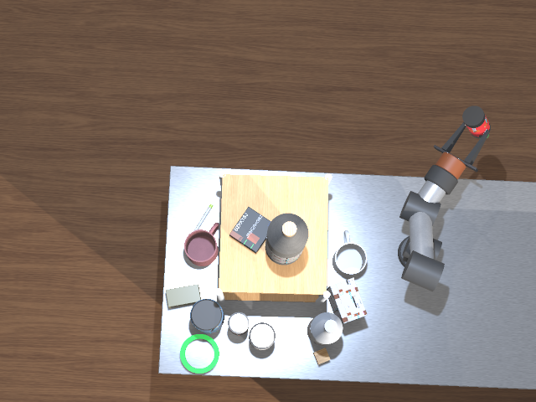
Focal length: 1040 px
Give me the depth of the block at pixel [182, 296]. A rough figure will do. Tell me briefly. -> 9 feet or so.
between the can at pixel [261, 336] and the point at [23, 65] which is further from camera
Answer in a sentence. -> The point at [23, 65] is further away.
Next, the distance between the block at pixel [182, 296] and the bottle at pixel [476, 121]. A rough figure will do. Tell me briefly. -> Close to 3 feet.
Need the farther of the point at [291, 233] and the bottle at pixel [476, 121] from the camera. Answer in a sentence. -> That would be the bottle at pixel [476, 121].
What's the z-distance of the point at [252, 319] from the camera? A rough figure will do. Tell me briefly. -> About 9 feet from the camera.
The can at pixel [261, 336] from the point at [387, 55], distance? A rough figure will do. Tell me briefly. -> Best guess: 5 feet.
Relative to the camera, is the point at [387, 55] nearer than the point at [381, 373]? Reply YES or NO. -> NO
